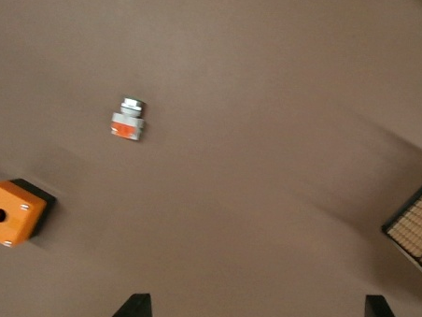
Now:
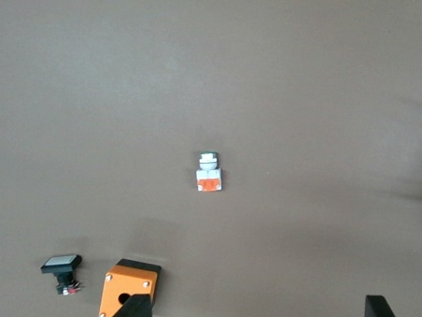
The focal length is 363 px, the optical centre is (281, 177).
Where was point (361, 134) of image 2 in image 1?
[295, 130]
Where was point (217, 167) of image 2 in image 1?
[138, 117]
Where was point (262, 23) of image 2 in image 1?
out of view
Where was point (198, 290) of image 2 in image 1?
[86, 234]
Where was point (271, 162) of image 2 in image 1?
[195, 129]
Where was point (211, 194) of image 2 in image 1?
[123, 141]
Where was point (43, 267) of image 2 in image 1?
out of view
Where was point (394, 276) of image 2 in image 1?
[288, 287]
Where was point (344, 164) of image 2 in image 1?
[269, 155]
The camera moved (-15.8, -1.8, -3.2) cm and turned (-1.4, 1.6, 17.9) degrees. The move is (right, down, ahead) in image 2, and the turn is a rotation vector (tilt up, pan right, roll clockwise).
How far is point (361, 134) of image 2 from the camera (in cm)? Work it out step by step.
Match in image 1: (295, 130)
Lens distortion: small
Without the rotation = (295, 130) rotated by (1.4, -1.6, -17.9) degrees = (269, 121)
Disparity in x = 269 - 361 = -92 px
Pixels from centre = 269 - 281 = -12 px
Depth = (focal length · move right - pixels from centre · move ahead) / disparity = (363 · (-15.8) - (-12) · (-3.2)) / (-92) = (-5735.4 - 38.4) / (-92) = -5773.8 / (-92) = 62.8 cm
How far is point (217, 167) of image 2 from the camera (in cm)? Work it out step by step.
Match in image 1: (138, 117)
Lens distortion: small
Without the rotation = (138, 117) rotated by (1.4, -1.6, -17.9) degrees = (113, 156)
Disparity in x = 113 - 217 = -104 px
Pixels from centre = 113 - 281 = -168 px
Depth = (focal length · move right - pixels from centre · move ahead) / disparity = (363 · (-15.8) - (-168) · (-3.2)) / (-104) = (-5735.4 - 537.6) / (-104) = -6273 / (-104) = 60.3 cm
